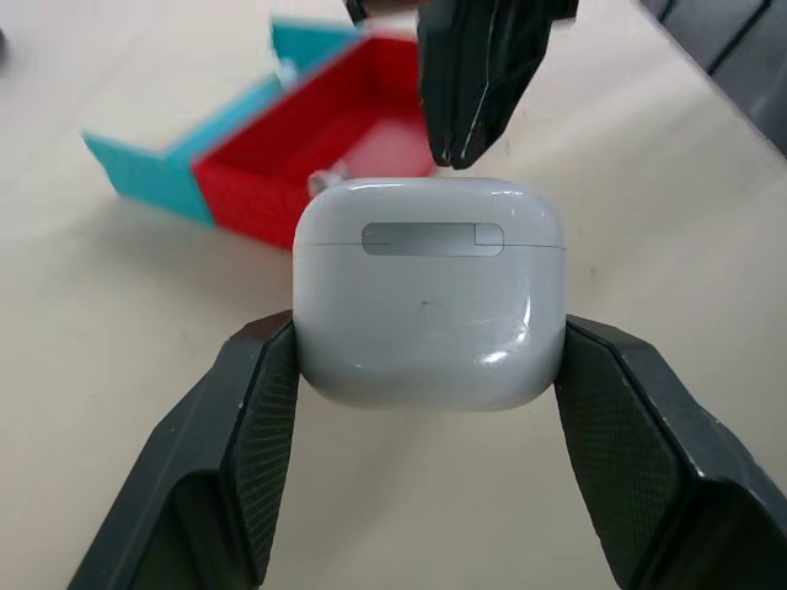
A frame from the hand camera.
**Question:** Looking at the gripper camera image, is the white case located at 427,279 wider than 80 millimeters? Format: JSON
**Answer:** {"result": false}

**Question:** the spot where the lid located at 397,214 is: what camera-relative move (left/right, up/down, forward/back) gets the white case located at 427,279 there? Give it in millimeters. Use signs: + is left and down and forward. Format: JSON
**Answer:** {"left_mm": 5, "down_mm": -12, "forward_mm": 1}

